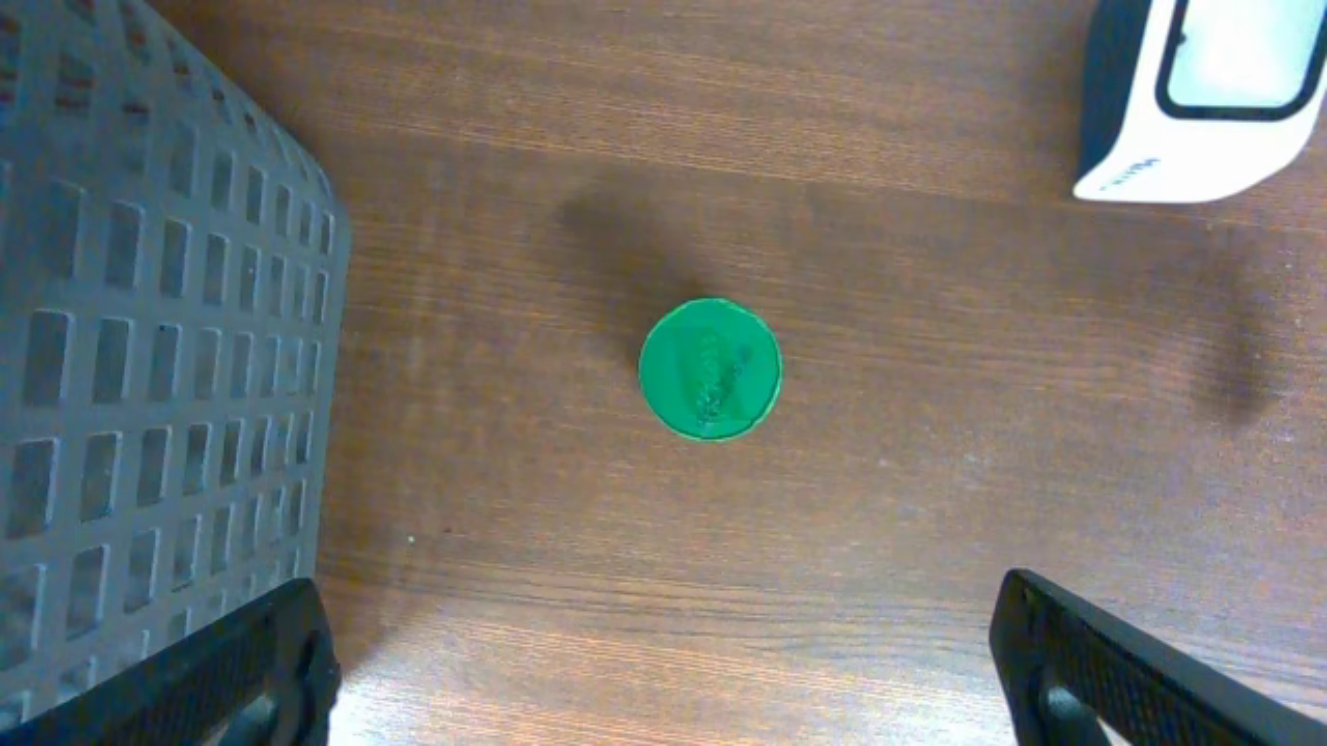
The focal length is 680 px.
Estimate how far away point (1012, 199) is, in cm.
39.0
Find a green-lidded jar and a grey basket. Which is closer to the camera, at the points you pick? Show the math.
Green-lidded jar: at (712, 361), depth ≈ 31.1 cm
Grey basket: at (177, 231), depth ≈ 24.1 cm
Depths: 24.1 < 31.1
Closer to the camera: grey basket
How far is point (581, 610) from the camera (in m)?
0.393
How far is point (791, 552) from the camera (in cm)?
38.9
